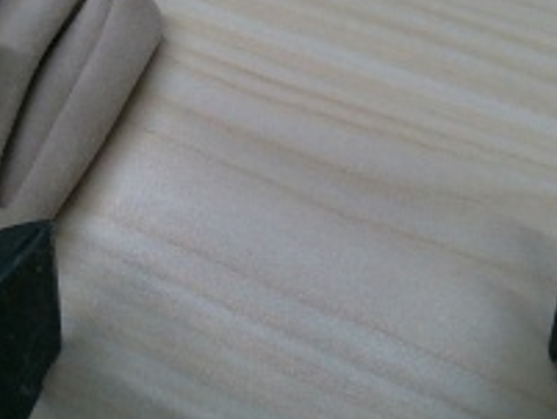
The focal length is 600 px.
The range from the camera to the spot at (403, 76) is 5.2 inches.
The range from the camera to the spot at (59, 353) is 3.9 inches.
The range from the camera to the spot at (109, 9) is 5.0 inches.
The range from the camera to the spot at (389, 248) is 4.4 inches.
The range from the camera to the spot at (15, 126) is 4.6 inches.
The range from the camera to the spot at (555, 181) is 4.7 inches.
